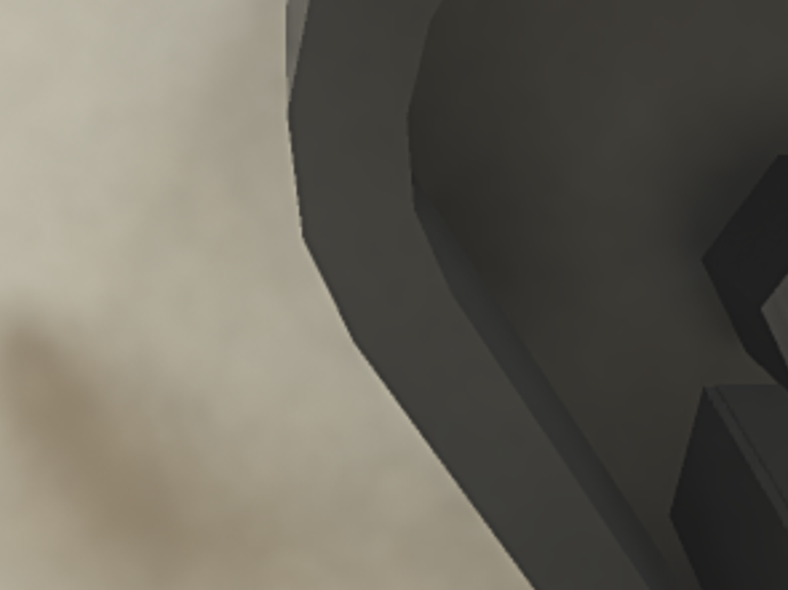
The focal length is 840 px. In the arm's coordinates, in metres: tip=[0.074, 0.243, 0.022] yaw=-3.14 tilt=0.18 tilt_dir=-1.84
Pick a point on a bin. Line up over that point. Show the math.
Bin: pixel (714, 49)
Going straight down, the gripper lands at: (274, 326)
Gap right in the picture ≈ 0.062 m
Gap up in the picture ≈ 0.042 m
Picture right, in the arm's axes = (cos(yaw), sin(yaw)) = (cos(-3.14), sin(-3.14)) = (-1.000, -0.002)
Picture up, in the arm's axes = (-sin(yaw), cos(yaw)) = (0.002, -1.000)
Move = gap right × picture right + gap up × picture up = 0.062 × (-1.000, -0.002) + 0.042 × (0.002, -1.000) = (-0.062, -0.042) m
New position = tip + move = (0.074, 0.243) + (-0.062, -0.042) = (0.012, 0.201) m
Distance to move = √((-0.062)² + (-0.042)²) = 0.075 m
Already lined up (within 0.02 m)? 0.075 ≥ 0.02, so no
